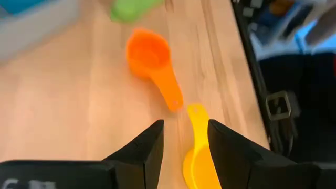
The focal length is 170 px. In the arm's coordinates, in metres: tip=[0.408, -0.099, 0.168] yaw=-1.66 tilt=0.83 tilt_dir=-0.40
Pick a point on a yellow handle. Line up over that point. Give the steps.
Yellow handle: at (199, 128)
Spot straight below the gripper: (141, 154)
Error right in the image ≈ 0.075 m
Error up in the image ≈ 0.033 m
Image right, in the arm's axes = (cos(yaw), sin(yaw)) = (cos(-1.66), sin(-1.66)) = (-0.089, -0.996)
Image up, in the arm's axes = (-sin(yaw), cos(yaw)) = (0.996, -0.089)
Move = error right * image right + error up * image up = 0.075 * (-0.089, -0.996) + 0.033 * (0.996, -0.089) = (0.026, -0.078) m
Goal = tip + move = (0.408, -0.099) + (0.026, -0.078) = (0.434, -0.177) m
Distance to move = sqrt(0.026^2 + (-0.078)^2) = 0.082 m
Already lined up (within 0.02 m)? 0.082 >= 0.02, so no
